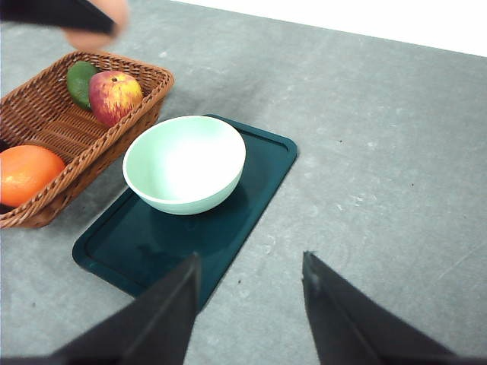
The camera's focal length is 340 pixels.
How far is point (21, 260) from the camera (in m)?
0.37
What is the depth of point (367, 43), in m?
0.62
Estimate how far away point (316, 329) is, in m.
0.10
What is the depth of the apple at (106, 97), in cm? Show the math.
True size ≈ 6.8 cm
Opposite edges: (92, 110), (132, 76)
Apparent size = √((132 - 92)² + (110 - 76)²) = 52 px
Distance = focal length × true size / apparent size = 340 × 6.8 / 52 = 44.5 cm
